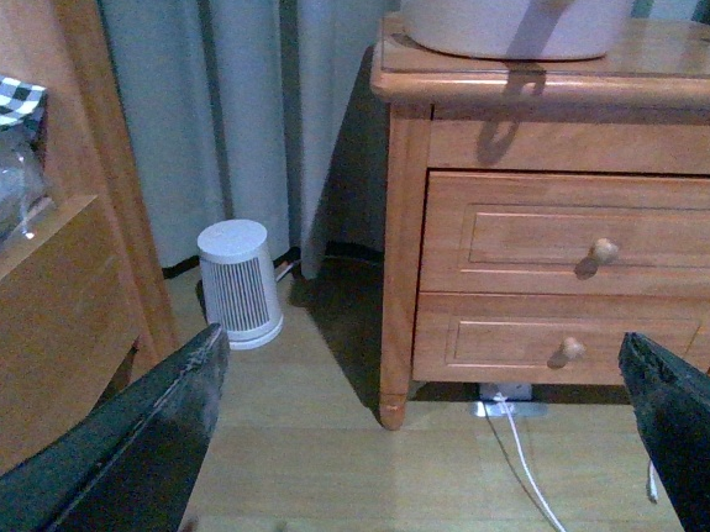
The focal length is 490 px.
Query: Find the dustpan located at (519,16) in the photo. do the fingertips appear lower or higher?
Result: lower
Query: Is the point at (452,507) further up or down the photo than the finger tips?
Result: down
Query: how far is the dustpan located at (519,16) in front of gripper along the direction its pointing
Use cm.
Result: 38.4
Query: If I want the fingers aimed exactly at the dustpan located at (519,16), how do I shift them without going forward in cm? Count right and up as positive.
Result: (11.2, 2.7)
